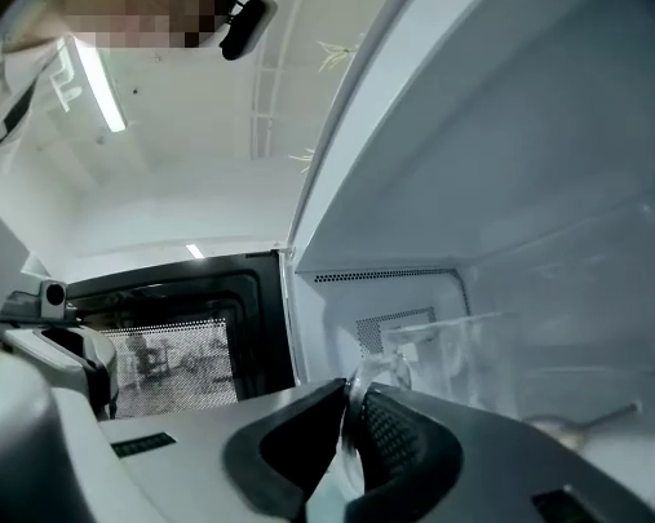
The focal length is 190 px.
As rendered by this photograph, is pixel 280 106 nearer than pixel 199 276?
No

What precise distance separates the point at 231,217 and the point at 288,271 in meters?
2.704

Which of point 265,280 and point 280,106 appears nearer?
point 265,280

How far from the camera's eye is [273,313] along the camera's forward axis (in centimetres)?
18.8

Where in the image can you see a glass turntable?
(628,437)

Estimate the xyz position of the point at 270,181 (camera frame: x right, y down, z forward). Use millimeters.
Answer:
(-827, -1151, 2740)

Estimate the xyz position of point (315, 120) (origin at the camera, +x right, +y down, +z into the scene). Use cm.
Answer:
(-19.9, -188.6, 237.4)

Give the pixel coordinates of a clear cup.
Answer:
(399, 346)

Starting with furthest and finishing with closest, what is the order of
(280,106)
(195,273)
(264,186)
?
(264,186) > (280,106) > (195,273)

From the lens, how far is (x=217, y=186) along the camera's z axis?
2535 millimetres

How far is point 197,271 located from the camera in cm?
18.0

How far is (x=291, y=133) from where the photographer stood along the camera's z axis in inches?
99.26

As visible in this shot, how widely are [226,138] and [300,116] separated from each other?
1024 millimetres

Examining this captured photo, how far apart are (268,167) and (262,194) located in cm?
44.7

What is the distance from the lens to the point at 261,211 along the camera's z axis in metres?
2.651

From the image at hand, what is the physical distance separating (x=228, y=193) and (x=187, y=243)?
2.786 ft

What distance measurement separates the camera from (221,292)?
183 mm

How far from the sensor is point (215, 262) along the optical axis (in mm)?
184

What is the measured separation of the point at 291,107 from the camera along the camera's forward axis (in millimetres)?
2148
